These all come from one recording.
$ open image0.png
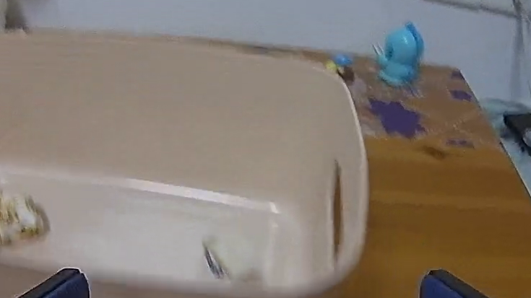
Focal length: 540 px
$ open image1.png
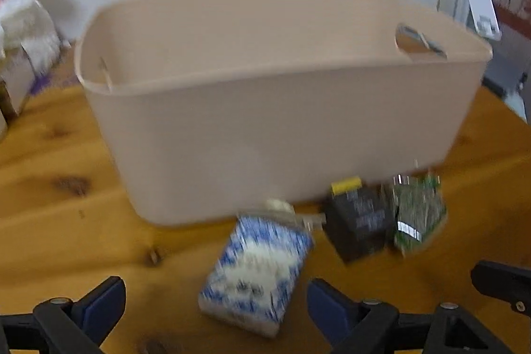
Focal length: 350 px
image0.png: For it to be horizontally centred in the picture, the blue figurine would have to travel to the left.
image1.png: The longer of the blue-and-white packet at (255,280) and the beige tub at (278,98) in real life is the beige tub.
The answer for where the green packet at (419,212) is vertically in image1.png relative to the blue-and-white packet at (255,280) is up.
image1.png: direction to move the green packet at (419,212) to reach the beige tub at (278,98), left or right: left
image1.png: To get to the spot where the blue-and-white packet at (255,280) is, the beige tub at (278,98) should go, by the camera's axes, 1 cm to the left, 10 cm down and 2 cm forward.
